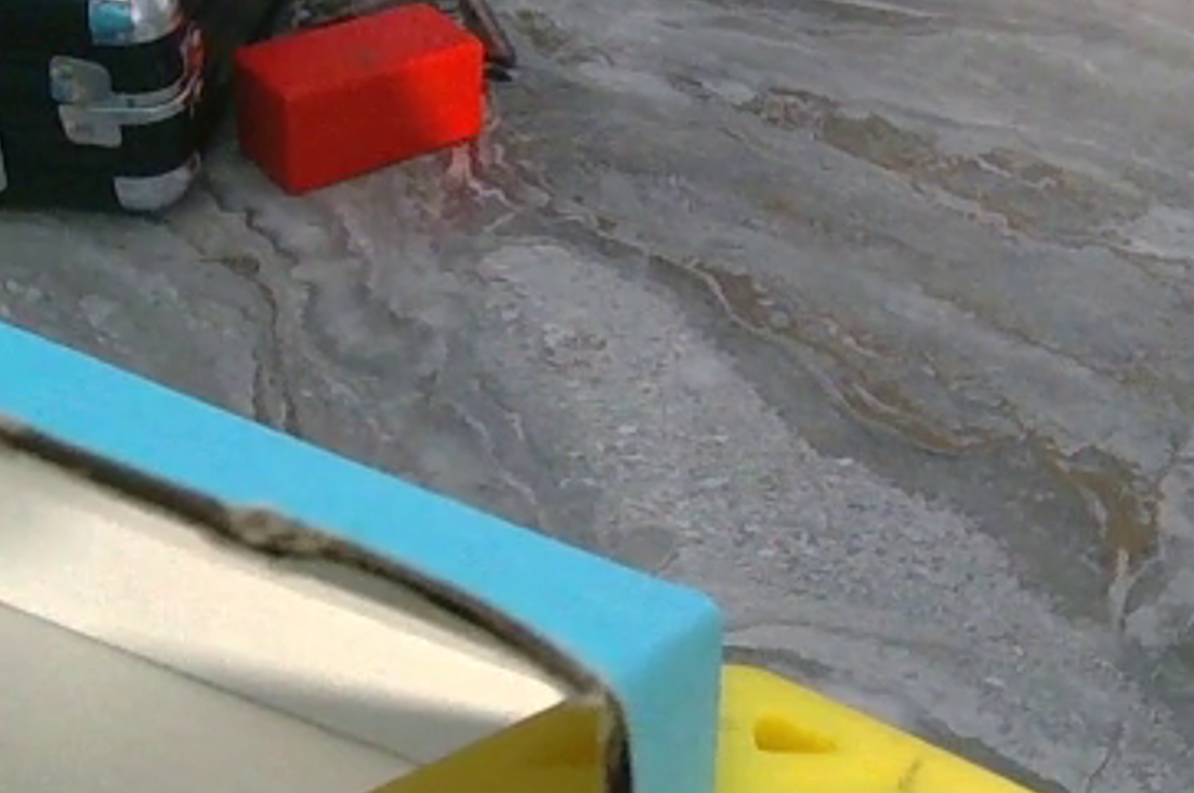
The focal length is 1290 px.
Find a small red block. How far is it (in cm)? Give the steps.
Location: (369, 93)
Opposite edges: (240, 127), (482, 66)
Span in pixels = sqrt((482 - 240)^2 + (127 - 66)^2) = 250 px
Real span: about 6.6 cm
Depth = focal length * real span / span in pixels = 1290 * 6.6 / 250 = 34.1 cm
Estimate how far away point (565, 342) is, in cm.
29.7
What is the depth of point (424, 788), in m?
0.076
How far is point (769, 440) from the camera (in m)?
0.278
